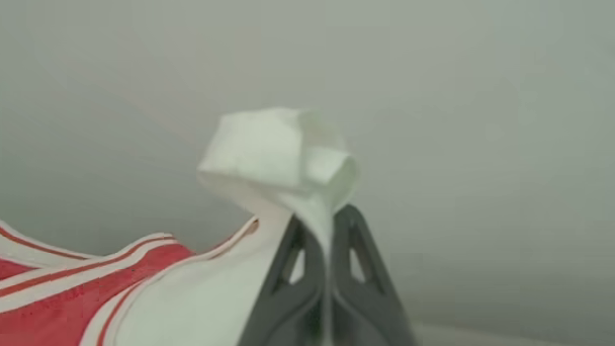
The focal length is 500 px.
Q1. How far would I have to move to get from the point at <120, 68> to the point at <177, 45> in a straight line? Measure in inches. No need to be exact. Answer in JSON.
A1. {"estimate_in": 2}

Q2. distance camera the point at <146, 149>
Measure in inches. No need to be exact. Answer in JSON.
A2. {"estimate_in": 14}

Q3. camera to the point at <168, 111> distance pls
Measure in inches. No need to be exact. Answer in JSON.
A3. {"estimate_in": 13}

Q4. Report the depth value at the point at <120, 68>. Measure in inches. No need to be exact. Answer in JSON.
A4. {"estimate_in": 13}

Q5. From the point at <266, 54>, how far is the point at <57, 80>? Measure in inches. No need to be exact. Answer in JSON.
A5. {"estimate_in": 6}

